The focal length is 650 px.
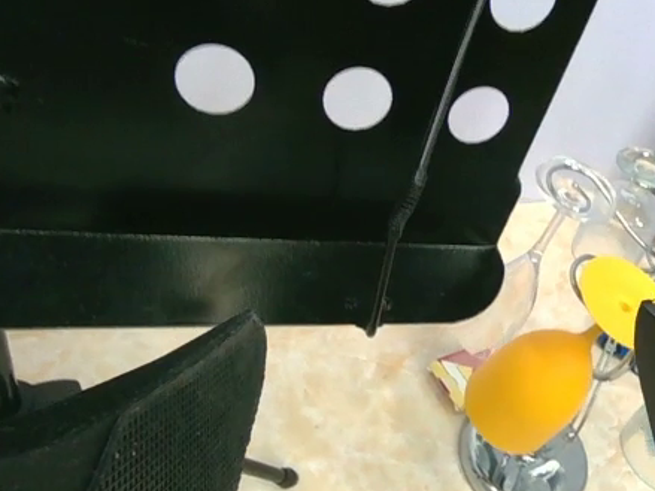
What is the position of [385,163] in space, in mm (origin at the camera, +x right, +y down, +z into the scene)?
(21, -28, 224)

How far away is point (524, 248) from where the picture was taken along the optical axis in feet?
3.101

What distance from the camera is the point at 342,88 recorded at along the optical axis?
20.4 cm

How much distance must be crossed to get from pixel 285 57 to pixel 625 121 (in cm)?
91.3

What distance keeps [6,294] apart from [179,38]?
91 mm

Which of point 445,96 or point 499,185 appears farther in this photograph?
point 499,185

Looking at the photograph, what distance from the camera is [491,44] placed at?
7.90 inches

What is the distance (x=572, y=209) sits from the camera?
0.470m

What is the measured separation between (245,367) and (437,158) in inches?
4.63

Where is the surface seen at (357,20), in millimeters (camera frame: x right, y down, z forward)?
(9, -66, 190)

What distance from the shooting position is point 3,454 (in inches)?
2.97

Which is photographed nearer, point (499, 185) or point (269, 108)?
point (269, 108)

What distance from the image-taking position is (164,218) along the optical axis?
0.223 meters

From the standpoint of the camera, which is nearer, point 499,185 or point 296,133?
point 296,133

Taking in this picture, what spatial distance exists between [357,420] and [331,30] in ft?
1.860

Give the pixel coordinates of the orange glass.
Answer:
[534,385]

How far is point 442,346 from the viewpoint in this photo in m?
0.788

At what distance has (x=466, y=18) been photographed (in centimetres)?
19.3
